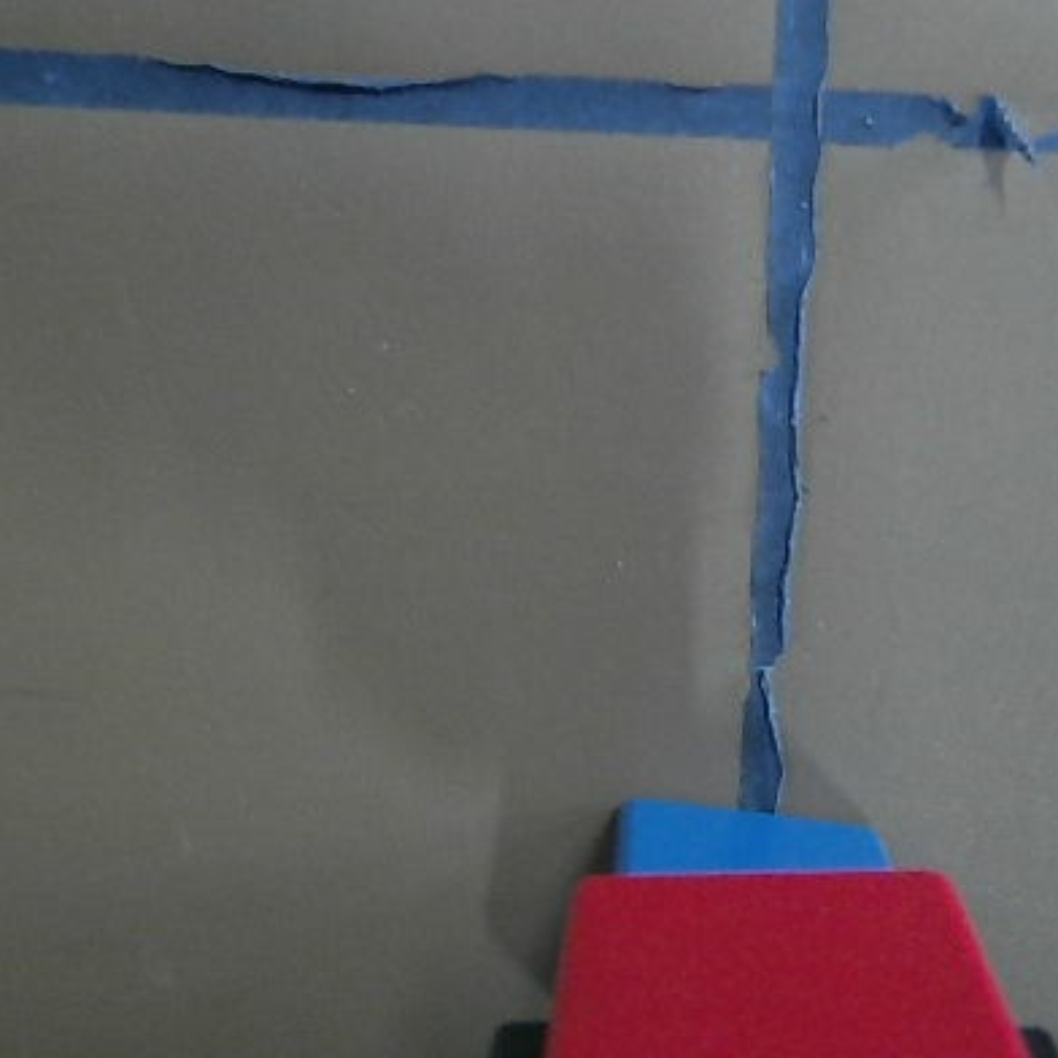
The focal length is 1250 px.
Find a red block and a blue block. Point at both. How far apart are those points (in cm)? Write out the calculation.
Red block: pixel (778, 967), depth: about 15.2 cm
Blue block: pixel (751, 838), depth: about 23.3 cm
Gap across the image: about 1.2 cm
Depth gap = 23.3 - 15.2 = 8.1 cm
Distance = sqrt(gap across the image^2 + depth gap^2) = sqrt(1.2^2 + 8.1^2) = 8.2 cm
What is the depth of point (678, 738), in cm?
24.2
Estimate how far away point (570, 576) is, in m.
0.24
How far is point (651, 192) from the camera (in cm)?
23.2
